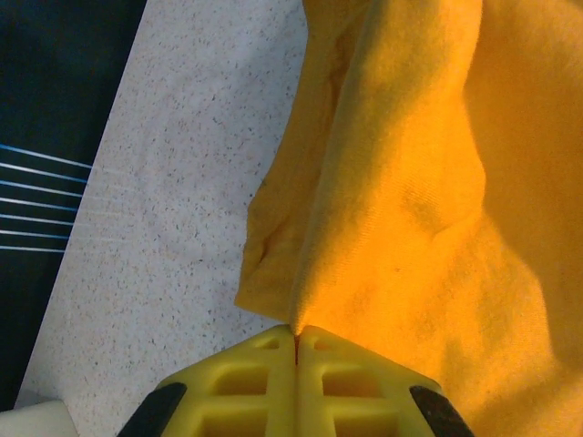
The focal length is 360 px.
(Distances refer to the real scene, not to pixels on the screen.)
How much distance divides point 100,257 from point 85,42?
8.65 inches

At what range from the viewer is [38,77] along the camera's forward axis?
13.57 inches

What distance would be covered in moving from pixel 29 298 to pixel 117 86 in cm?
27.4

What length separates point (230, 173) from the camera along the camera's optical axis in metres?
0.244

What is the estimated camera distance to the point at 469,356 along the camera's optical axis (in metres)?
0.132

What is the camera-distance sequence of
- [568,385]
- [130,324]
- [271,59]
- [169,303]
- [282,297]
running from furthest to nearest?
[130,324]
[169,303]
[271,59]
[282,297]
[568,385]

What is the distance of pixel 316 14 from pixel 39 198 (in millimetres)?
356

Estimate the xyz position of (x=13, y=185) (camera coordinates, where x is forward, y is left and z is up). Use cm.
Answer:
(36.6, 29.0, 3.4)

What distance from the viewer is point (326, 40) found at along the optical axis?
19.5 cm

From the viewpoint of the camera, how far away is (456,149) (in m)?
0.132

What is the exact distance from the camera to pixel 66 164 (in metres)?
0.391

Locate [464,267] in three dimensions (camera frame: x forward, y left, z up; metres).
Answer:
(0.137, -0.067, -0.019)

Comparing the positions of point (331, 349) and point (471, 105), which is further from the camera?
point (471, 105)

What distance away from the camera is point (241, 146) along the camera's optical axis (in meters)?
0.240

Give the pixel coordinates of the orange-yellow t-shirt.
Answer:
[419,182]

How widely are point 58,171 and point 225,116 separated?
0.250 meters

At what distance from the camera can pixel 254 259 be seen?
212 millimetres

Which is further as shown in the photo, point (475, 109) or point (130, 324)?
point (130, 324)
